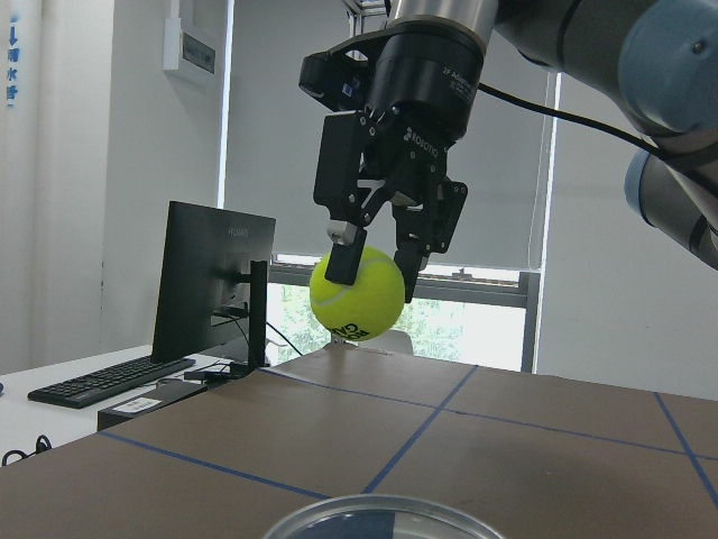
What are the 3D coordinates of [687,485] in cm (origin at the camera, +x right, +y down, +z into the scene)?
(43.9, 28.6, 69.3)

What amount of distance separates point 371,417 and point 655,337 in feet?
5.75

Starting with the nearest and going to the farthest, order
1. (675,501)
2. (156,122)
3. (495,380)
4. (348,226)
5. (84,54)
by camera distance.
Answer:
(348,226)
(675,501)
(495,380)
(84,54)
(156,122)

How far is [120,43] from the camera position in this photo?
2.11m

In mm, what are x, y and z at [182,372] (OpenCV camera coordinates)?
(-467, 265, 1375)

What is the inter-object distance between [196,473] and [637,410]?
2.743 ft

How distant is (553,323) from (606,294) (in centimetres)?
24.8

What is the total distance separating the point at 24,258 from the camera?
217.8cm

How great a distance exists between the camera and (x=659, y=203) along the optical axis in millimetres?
479

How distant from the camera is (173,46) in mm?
2335

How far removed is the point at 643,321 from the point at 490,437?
1.66 m

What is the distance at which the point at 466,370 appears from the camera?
124.8cm

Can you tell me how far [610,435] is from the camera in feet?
2.85

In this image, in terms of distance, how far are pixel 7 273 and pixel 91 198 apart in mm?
472

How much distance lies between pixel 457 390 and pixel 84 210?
1764 mm

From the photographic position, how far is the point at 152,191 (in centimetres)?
232.2

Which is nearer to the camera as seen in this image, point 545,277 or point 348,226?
point 348,226

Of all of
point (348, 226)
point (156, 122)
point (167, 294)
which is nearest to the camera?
point (348, 226)

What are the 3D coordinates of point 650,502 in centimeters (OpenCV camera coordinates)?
(35.8, 28.4, 63.7)

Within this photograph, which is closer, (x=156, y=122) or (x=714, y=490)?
(x=714, y=490)

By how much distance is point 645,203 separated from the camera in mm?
491

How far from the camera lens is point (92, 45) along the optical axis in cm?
207.9

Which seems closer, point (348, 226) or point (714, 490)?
point (348, 226)
